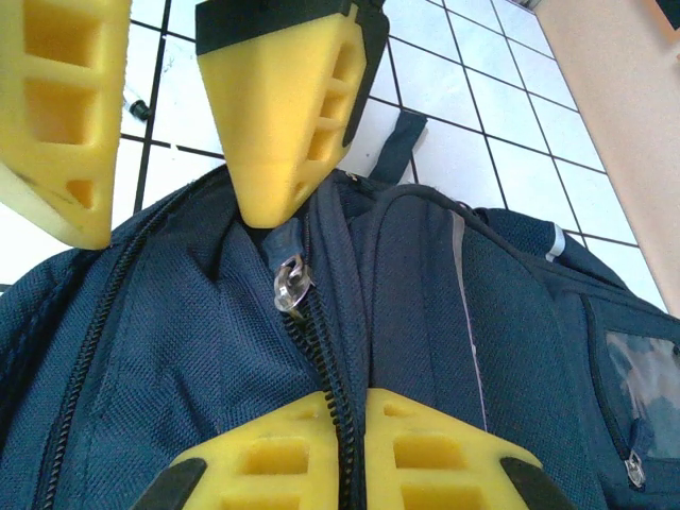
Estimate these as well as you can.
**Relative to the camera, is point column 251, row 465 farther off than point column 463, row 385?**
No

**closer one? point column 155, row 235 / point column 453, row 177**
Point column 155, row 235 is nearer.

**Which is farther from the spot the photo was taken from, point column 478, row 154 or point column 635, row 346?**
Point column 478, row 154, it's more distant.

